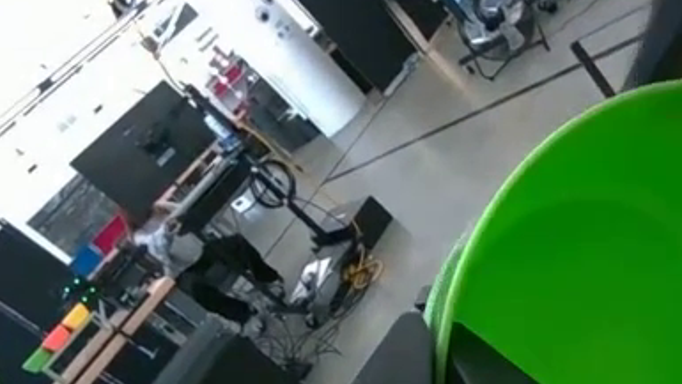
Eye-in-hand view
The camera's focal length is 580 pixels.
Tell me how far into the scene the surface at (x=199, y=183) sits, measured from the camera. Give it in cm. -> 318.2 cm.
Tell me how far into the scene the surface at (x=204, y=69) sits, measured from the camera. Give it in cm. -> 487.6 cm.
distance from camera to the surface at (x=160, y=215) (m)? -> 3.205 m.
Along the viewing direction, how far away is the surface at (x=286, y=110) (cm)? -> 530.3 cm.
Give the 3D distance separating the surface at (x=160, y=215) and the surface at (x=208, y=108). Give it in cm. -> 63.4 cm.
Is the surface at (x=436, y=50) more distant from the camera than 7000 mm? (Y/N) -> N.
